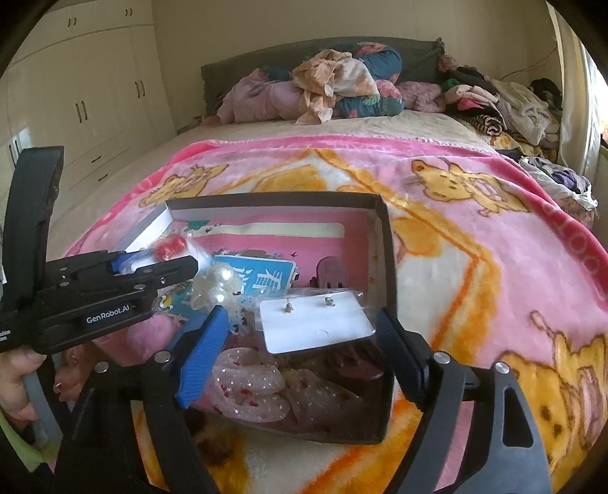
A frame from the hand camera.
Length of the straight line joining the blue card at 262,281 and the surface at 382,239?

115 millimeters

What is the distance between the camera and the blue card at 262,281?

205 millimeters

Check: the surface at 144,355 nearer than 190 millimeters to camera? Return a boolean.

true

Using depth, how far is the surface at 276,182 from the surface at 150,192?

346 millimeters

Is it the case that the surface at 406,388 lies farther from the camera than the surface at 276,146? Return a boolean.

false

